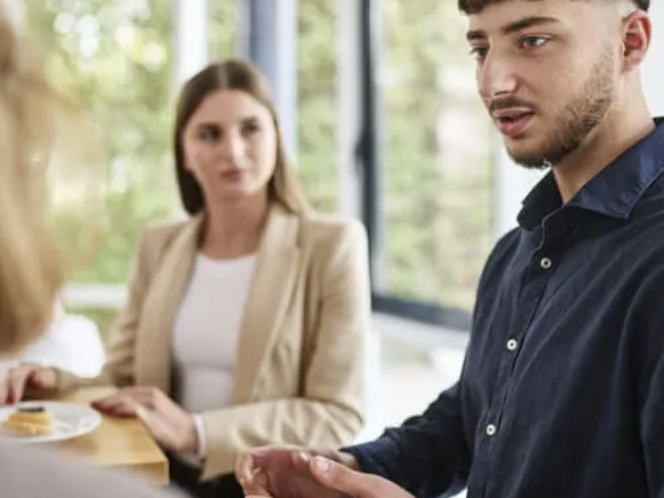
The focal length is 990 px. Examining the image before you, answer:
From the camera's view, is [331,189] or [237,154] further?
[331,189]

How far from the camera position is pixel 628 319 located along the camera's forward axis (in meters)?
1.03

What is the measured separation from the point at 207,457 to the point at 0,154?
5.13 feet

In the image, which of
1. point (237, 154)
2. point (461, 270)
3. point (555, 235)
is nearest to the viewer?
point (555, 235)

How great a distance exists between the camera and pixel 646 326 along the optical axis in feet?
3.35

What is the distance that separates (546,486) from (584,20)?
56cm

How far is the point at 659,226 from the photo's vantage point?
1.07 m

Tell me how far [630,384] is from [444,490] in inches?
18.5

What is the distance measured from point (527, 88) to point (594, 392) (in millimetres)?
390

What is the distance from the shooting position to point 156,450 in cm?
170

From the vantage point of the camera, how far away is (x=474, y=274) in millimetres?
2709

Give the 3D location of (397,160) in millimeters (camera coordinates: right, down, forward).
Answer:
(203, -276, 3074)

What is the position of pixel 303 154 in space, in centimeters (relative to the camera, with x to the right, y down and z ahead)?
(-10, -33, 344)

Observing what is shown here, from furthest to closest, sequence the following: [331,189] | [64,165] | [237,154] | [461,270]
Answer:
[331,189], [461,270], [237,154], [64,165]

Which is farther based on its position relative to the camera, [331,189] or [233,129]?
[331,189]

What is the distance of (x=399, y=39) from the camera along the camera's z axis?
9.84 feet

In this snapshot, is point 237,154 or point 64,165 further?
point 237,154

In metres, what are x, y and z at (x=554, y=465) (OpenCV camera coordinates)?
(0.24, 0.24, 1.08)

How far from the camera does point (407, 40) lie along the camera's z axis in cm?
297

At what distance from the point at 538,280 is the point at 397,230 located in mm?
1887

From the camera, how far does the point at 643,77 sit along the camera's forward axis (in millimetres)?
1701

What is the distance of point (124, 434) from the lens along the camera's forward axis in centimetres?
181

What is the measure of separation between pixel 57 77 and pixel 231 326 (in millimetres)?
1680
